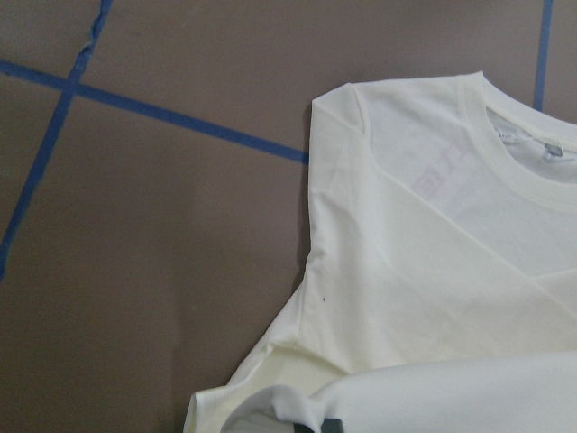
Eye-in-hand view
**Question:** How far is the point at (553,161) to the point at (226,360)? Give it in m.
**Answer:** 0.337 metres.

**Question:** The point at (226,360) — depth? Give it in m.
**Answer:** 0.308 metres.

**Question:** From the camera, how far is the point at (481,323)? Give it in m.
**Answer:** 0.342 metres.

**Question:** Say how far the point at (288,375) is from the point at (297,222). Give it in m.
**Answer:** 0.117 metres.

**Question:** closest to cam between the point at (186,415) and the point at (553,161)?
**Answer:** The point at (186,415).

